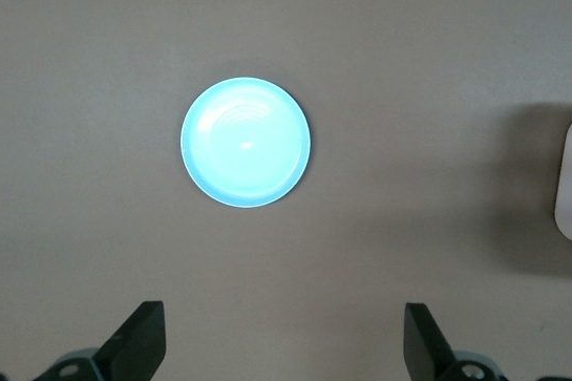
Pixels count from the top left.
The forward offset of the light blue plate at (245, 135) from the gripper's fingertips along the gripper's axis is 0.435 m.
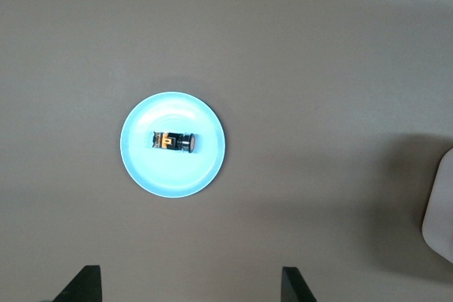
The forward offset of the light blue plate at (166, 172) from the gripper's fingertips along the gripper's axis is 0.396 m.
